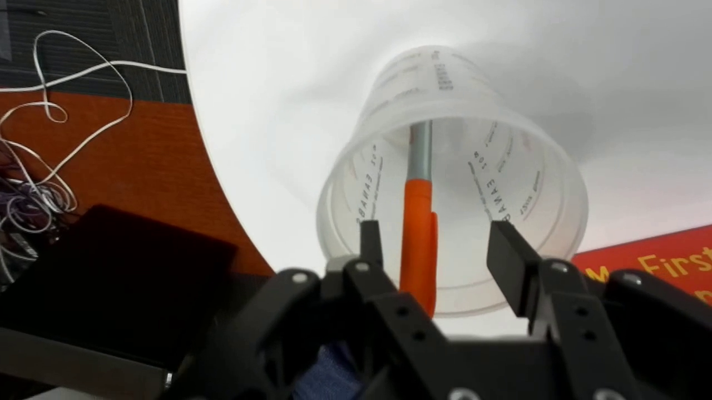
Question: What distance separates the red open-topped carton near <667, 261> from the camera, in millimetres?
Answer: 265 mm.

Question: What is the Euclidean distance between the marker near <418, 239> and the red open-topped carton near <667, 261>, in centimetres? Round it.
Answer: 20 cm

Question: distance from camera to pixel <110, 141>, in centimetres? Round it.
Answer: Depth: 108 cm.

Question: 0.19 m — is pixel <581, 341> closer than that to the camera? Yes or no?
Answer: yes

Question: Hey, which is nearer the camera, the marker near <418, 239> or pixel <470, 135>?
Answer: Should be the marker near <418, 239>.

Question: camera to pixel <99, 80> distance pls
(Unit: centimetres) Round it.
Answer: That's 98 cm.

